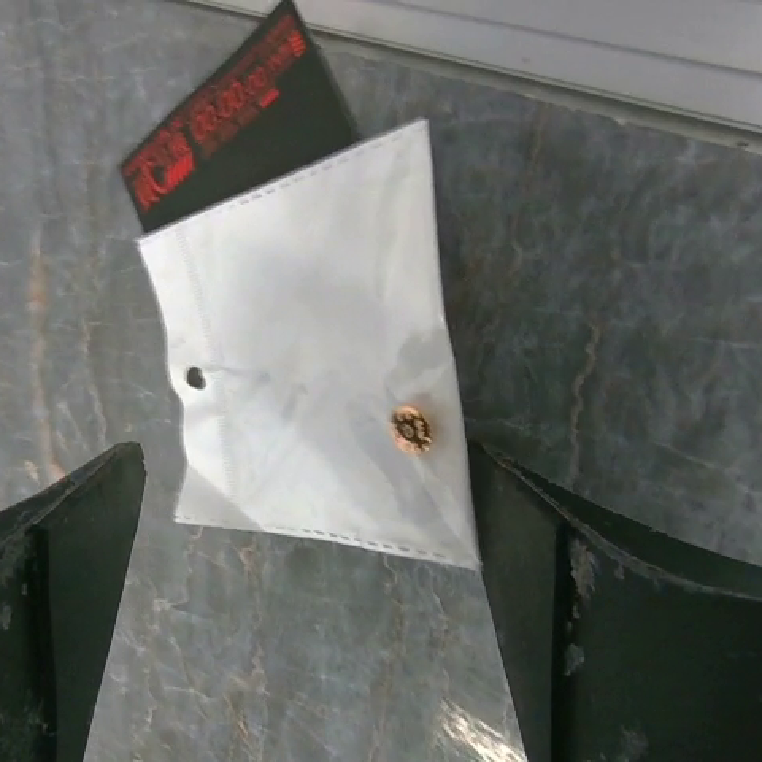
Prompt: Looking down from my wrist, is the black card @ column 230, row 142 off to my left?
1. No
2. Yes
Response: 2.

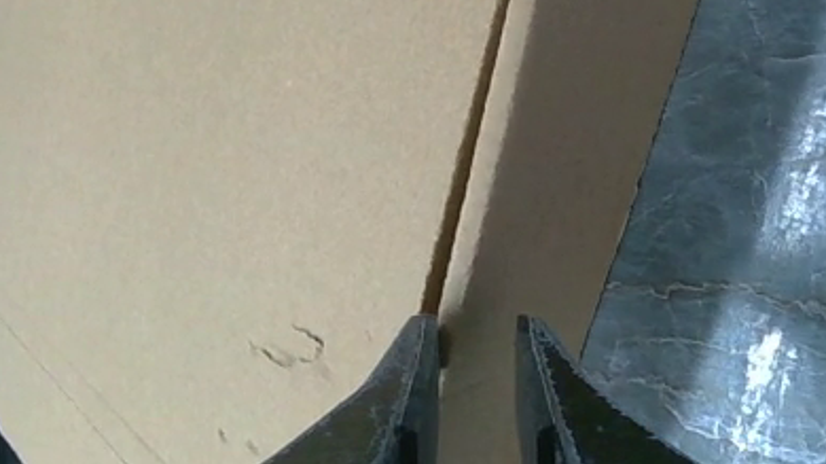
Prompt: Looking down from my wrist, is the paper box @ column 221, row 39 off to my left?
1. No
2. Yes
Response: 2.

